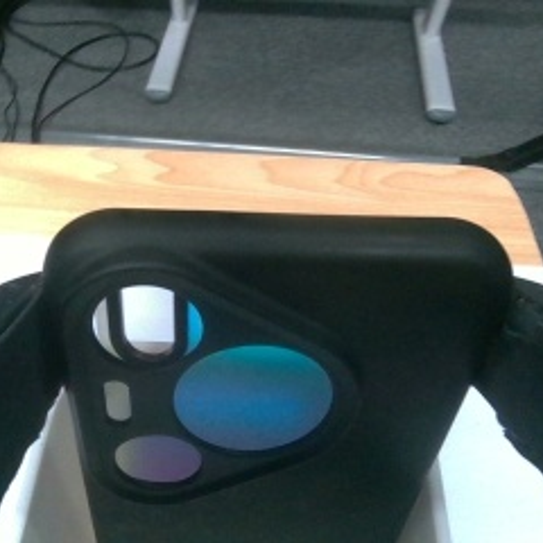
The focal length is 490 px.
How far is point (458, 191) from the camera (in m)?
0.320
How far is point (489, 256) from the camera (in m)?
0.078
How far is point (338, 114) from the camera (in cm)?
130.2
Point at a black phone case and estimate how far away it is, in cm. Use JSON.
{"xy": [279, 374], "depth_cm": 8.6}
